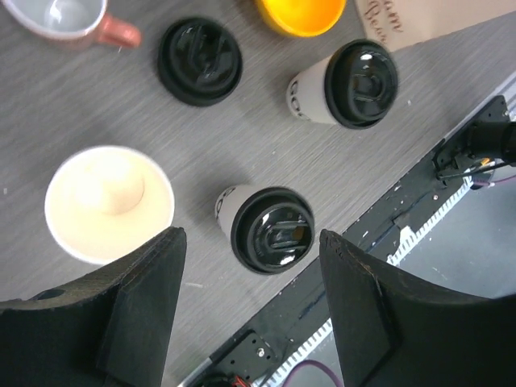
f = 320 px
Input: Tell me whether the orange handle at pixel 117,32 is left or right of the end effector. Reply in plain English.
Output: The orange handle at pixel 117,32 lies to the gripper's left.
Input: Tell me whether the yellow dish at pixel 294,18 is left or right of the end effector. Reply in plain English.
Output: The yellow dish at pixel 294,18 lies to the gripper's right.
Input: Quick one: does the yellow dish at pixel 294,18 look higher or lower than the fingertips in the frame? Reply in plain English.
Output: The yellow dish at pixel 294,18 is higher in the frame.
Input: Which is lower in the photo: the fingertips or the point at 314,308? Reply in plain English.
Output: The point at 314,308 is lower in the photo.
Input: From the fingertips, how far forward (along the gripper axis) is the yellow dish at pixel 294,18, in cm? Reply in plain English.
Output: The fingertips would draw even with the yellow dish at pixel 294,18 after a forward move of 32.3 centimetres.
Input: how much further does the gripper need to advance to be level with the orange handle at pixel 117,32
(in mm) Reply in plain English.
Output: The forward distance from the fingertips along the approach axis to the orange handle at pixel 117,32 is 196 millimetres.
